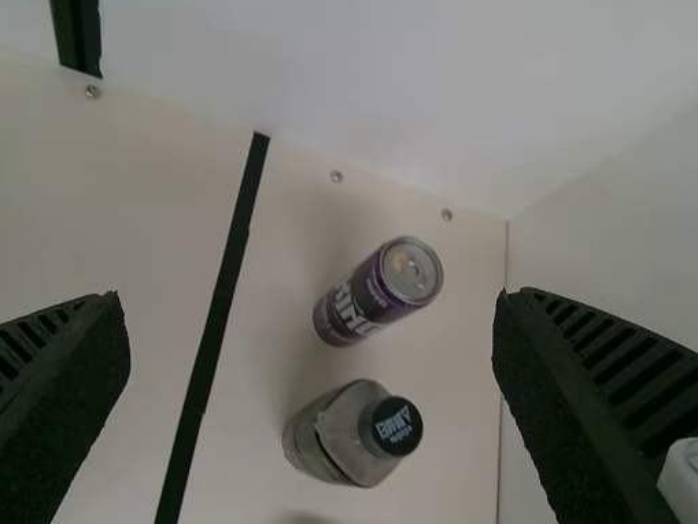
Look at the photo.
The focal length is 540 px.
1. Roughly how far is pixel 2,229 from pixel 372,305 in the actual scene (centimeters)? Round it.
approx. 32 cm
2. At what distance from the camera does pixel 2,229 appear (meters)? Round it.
approx. 0.45 m
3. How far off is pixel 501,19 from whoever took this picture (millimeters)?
approx. 419 mm
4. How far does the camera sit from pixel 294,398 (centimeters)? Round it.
approx. 49 cm
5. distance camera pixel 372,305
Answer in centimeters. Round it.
approx. 42 cm
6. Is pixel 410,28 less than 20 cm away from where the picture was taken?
no
